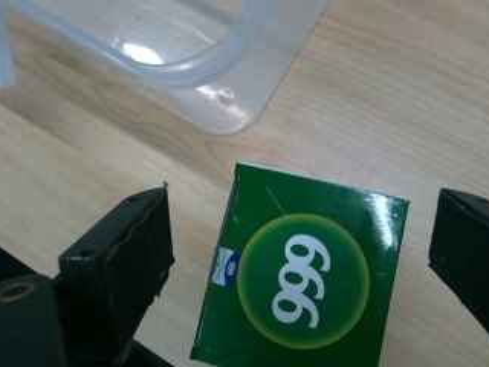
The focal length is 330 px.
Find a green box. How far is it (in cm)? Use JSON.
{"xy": [297, 297], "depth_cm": 13.5}
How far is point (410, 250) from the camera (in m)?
0.207
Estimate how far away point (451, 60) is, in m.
0.222
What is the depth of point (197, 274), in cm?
21.6
